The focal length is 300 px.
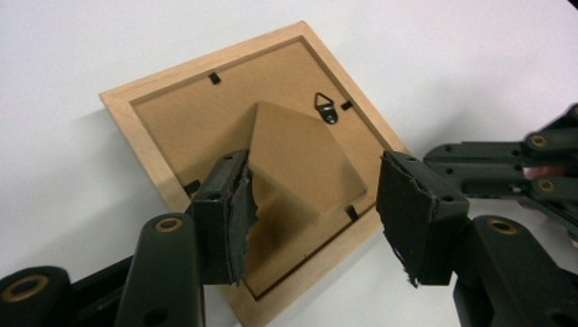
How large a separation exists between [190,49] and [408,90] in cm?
15.7

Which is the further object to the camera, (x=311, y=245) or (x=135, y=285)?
(x=311, y=245)

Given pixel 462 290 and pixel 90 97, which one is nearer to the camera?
pixel 462 290

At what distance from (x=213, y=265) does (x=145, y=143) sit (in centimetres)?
7.5

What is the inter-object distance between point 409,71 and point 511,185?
5.01 inches

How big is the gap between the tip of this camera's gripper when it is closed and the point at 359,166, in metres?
0.05

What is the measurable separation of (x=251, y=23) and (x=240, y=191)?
0.16 metres

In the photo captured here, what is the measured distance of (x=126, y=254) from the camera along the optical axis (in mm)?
136

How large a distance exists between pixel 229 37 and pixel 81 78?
9.0 centimetres

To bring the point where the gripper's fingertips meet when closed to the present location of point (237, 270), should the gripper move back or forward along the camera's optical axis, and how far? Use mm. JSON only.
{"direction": "back", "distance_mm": 33}

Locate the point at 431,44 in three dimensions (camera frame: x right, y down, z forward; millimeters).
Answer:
(121, -102, 250)

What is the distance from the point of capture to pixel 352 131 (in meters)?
0.16

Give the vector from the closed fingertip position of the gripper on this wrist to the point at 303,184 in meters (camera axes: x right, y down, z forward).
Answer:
(-0.004, 0.001, 0.003)

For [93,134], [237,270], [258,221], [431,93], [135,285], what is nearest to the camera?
[135,285]

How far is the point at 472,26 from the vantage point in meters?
0.28

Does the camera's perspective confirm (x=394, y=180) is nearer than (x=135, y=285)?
No

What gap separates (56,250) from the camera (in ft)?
0.42

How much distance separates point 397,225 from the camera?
0.09 meters

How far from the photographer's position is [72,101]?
0.15 m

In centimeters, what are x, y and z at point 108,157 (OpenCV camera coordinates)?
(-9.1, -0.3, 14.9)

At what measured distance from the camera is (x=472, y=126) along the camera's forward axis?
0.23 meters

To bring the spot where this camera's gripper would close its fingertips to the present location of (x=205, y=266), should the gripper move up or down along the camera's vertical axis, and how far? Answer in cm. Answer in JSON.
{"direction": "down", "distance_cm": 1.9}

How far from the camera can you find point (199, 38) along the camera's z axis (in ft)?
0.62

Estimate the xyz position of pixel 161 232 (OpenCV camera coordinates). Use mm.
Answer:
(-28, 15, 66)

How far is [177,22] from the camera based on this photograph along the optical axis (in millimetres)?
189

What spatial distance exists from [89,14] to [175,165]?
0.397ft

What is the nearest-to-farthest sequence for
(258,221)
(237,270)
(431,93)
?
(237,270)
(258,221)
(431,93)
